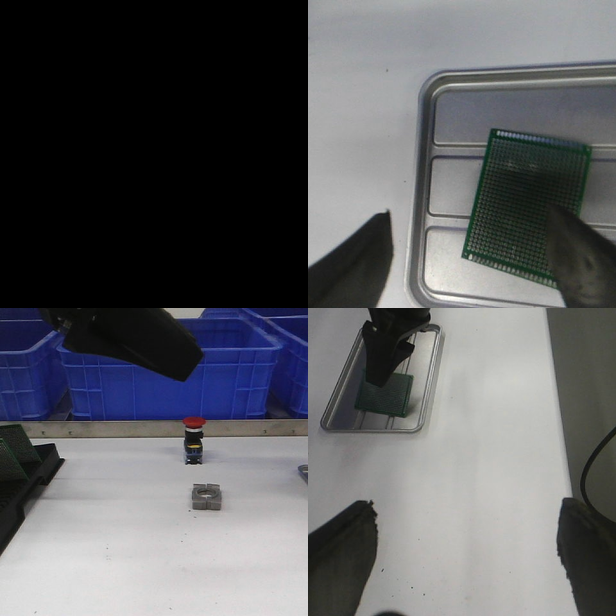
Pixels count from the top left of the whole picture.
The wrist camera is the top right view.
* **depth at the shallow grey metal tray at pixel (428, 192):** 21 centimetres
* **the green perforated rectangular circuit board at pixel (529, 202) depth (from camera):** 19 centimetres
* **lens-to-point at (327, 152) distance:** 23 centimetres
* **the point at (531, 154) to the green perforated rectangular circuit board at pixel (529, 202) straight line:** 3 centimetres
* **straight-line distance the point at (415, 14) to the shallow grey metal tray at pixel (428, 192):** 13 centimetres
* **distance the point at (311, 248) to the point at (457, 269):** 10 centimetres
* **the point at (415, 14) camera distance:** 23 centimetres
